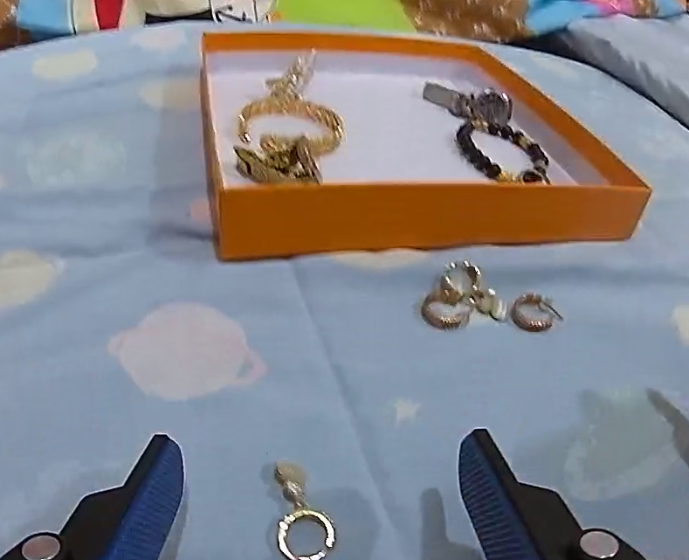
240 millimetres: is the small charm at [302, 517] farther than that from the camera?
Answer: No.
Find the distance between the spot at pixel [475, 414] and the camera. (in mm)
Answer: Approximately 166 millimetres.
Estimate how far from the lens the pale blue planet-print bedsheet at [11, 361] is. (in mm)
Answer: Approximately 153 millimetres.
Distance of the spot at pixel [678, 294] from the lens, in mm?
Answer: Approximately 227 millimetres.
